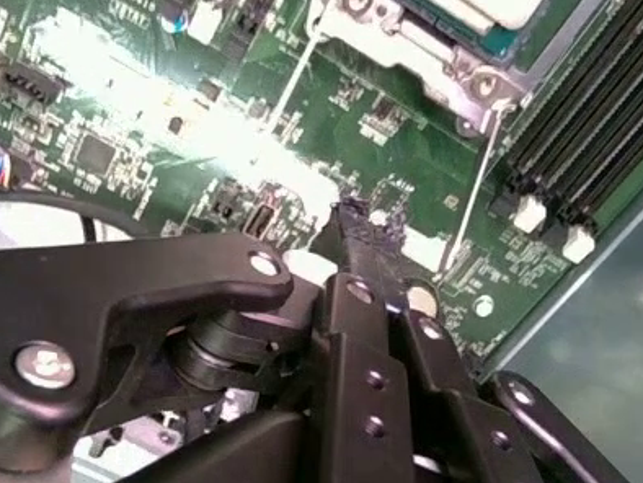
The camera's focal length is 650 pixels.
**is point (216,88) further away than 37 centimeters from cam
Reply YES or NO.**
NO.

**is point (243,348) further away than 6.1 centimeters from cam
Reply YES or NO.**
YES.

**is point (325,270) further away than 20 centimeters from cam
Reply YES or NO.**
NO.

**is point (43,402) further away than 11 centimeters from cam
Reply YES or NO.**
NO.

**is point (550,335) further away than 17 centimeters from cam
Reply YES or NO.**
YES.

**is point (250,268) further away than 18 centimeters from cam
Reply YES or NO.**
NO.

